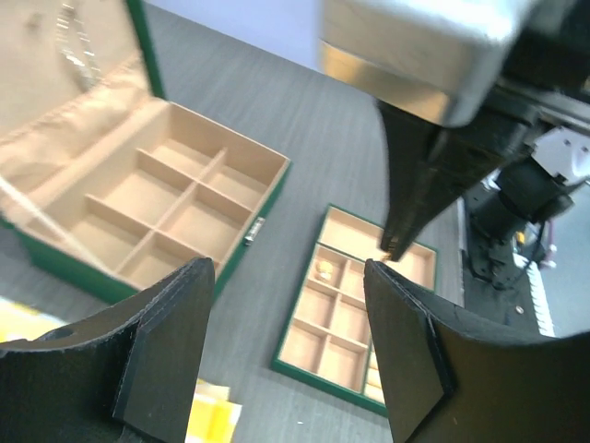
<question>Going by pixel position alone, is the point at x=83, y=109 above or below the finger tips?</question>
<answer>above</answer>
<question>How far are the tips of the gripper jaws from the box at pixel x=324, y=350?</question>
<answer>9.2 inches</answer>
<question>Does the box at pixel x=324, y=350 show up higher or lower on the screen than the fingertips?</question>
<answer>lower</answer>
